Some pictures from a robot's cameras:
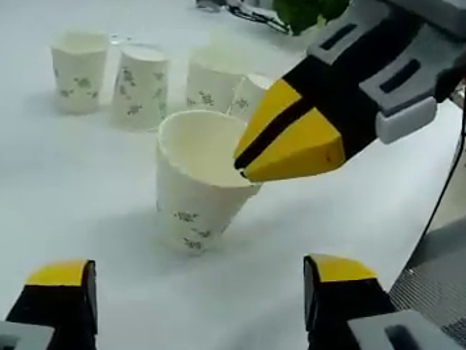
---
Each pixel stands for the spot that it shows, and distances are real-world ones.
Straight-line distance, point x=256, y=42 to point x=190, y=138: 25.7 inches.
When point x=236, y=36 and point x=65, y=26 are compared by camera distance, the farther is point x=236, y=36.
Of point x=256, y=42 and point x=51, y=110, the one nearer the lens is point x=51, y=110.
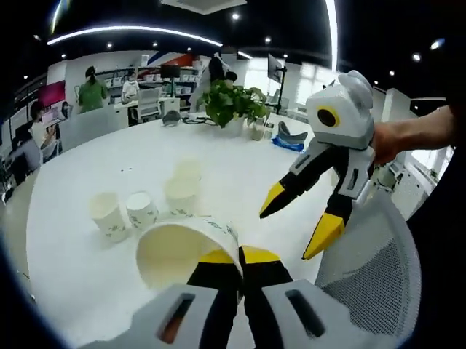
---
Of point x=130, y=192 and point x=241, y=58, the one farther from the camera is point x=241, y=58.
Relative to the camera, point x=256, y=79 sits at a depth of 211.1 inches.
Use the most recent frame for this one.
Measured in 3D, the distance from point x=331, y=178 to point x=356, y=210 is 21.4 inches.
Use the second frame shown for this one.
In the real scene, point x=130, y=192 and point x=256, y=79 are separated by 253.3 inches, point to point.
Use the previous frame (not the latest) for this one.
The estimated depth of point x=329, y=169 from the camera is 5.1 inches.
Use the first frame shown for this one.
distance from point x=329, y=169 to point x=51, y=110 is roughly 12.3 inches
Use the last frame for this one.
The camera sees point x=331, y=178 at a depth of 22.5 inches.
